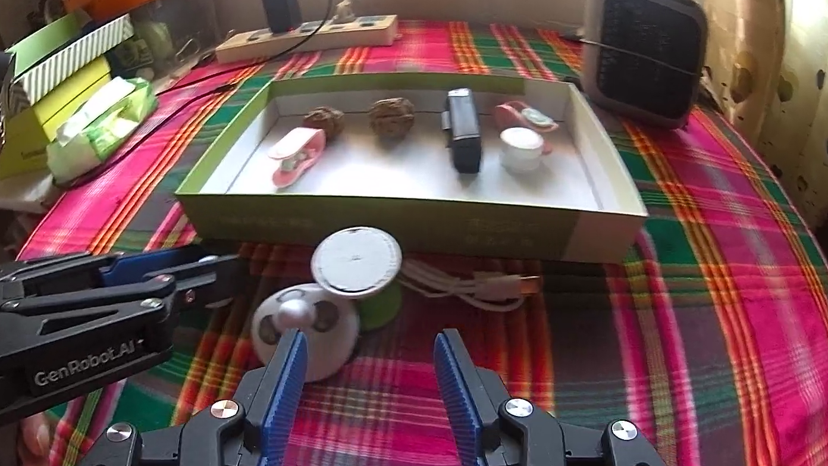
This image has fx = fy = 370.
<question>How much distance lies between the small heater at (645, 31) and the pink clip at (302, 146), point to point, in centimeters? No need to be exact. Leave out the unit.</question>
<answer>29</answer>
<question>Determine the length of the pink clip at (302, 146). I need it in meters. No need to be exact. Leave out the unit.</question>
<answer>0.04</answer>
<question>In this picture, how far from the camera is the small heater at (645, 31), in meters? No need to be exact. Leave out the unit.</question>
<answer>0.19</answer>
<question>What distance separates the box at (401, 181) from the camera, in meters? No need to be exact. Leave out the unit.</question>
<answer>0.22</answer>
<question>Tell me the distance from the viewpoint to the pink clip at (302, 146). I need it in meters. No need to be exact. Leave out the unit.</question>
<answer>0.22</answer>
